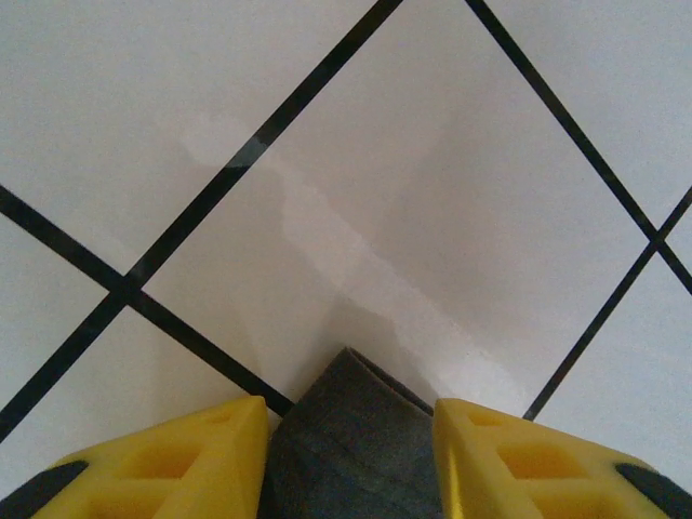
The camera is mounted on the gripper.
From where this photo was taken, how far away is the dark fabric near (351,476)?
a: 9.6 centimeters b: 19.6 centimeters c: 40.2 centimeters
a
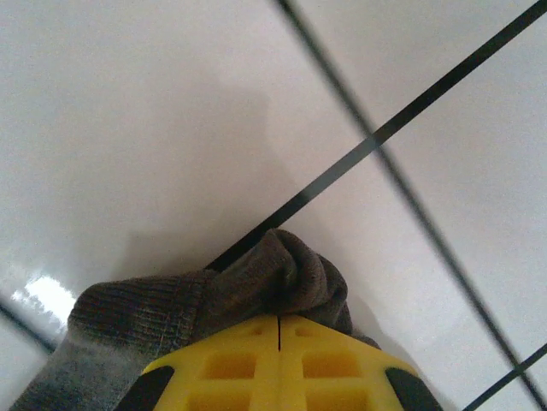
From where this photo was taken, how far away is the dark grey t-shirt near (184,309)?
a: 7.5 centimeters b: 38.4 centimeters c: 12.9 centimeters d: 22.3 centimeters
a
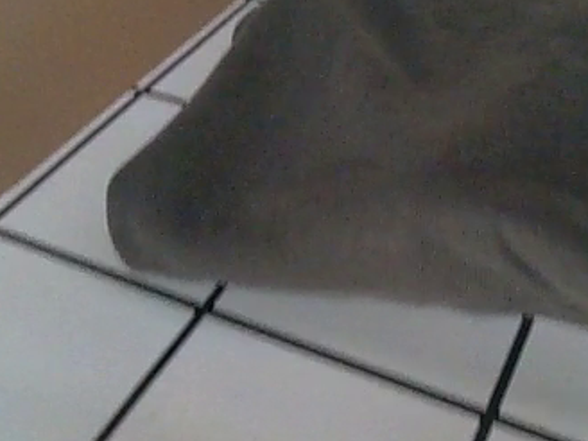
From where this photo was taken, how far away is the point at (554,285)?
a: 38.4 centimeters b: 154.5 centimeters c: 77.1 centimeters d: 19.2 centimeters
d
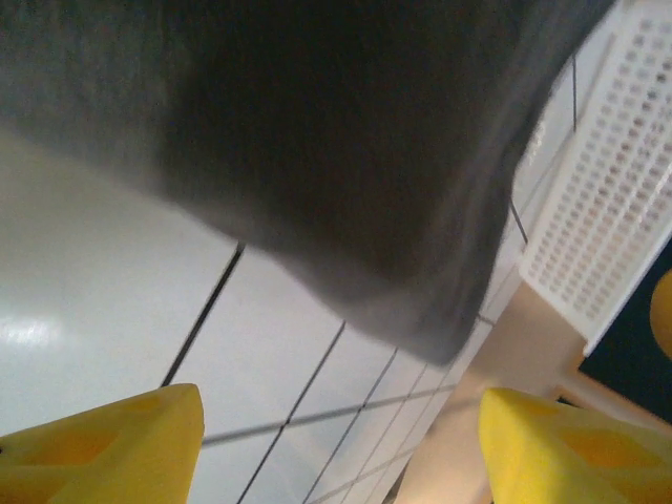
From where this photo was taken, how far away is the basket near (620,189)?
a: 123.9 centimeters b: 34.9 centimeters c: 65.7 centimeters d: 18.5 centimeters
b
